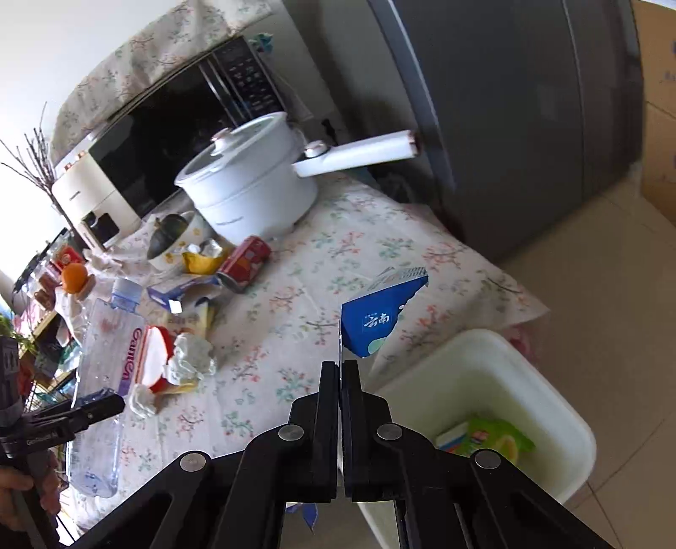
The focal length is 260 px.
nearer of the surface at (312, 223) and the surface at (244, 363): The surface at (244, 363).
the surface at (244, 363) ↔ the surface at (548, 229) distance: 79.1 centimetres.
nearer of the surface at (396, 39) and the surface at (548, 229): The surface at (396, 39).
real distance the surface at (312, 223) to the surface at (296, 47): 67.5 centimetres.
farther item, the surface at (509, 146) vs the surface at (296, 47): The surface at (296, 47).
the surface at (512, 123) camera range: 44.5 centimetres.
